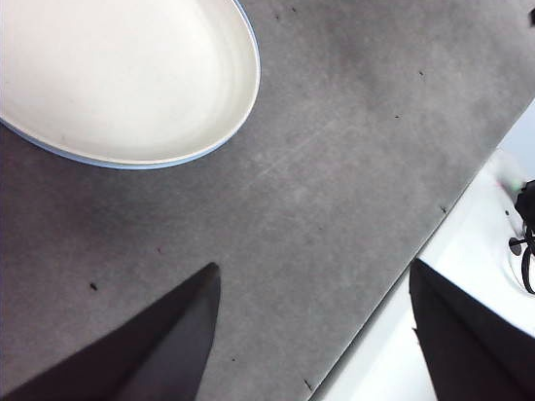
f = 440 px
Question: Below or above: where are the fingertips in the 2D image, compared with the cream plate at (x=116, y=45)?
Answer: Below

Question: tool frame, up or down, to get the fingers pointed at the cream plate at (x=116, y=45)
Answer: Up

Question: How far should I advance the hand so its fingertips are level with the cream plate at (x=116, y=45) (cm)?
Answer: Approx. 21.5 centimeters

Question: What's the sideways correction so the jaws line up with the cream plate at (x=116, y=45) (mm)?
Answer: 141 millimeters to the left

